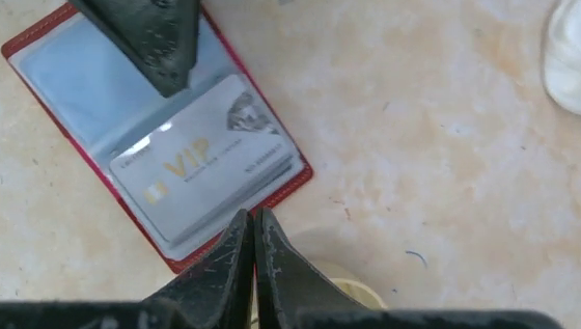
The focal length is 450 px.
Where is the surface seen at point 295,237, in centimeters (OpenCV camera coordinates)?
(0.2, 4.5, 28.3)

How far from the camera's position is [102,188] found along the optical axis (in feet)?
0.816

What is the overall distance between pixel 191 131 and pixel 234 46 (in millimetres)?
58

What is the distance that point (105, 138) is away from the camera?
0.766ft

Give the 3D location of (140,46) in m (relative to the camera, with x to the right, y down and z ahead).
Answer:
(-0.057, -0.045, 0.167)

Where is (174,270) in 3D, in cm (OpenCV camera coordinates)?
(-6.9, 6.3, 26.3)

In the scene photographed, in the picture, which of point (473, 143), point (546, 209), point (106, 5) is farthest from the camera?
point (546, 209)

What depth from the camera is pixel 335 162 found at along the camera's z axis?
0.934 feet

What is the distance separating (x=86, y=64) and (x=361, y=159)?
0.171 m

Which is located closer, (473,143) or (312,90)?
(312,90)

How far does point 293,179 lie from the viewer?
0.276 metres

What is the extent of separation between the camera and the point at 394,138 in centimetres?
29.4

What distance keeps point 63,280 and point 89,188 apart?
55mm

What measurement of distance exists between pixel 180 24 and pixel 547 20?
0.886ft

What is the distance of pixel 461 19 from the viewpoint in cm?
29.8

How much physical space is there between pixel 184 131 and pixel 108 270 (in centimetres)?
9.3

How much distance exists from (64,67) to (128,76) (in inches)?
1.26

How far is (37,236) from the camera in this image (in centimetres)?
24.2

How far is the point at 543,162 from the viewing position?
328 millimetres

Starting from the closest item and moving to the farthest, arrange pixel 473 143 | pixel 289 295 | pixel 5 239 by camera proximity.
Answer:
pixel 289 295, pixel 5 239, pixel 473 143

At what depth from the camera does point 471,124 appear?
0.309 meters

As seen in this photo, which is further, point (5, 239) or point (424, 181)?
point (424, 181)

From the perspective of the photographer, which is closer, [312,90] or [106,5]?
[106,5]
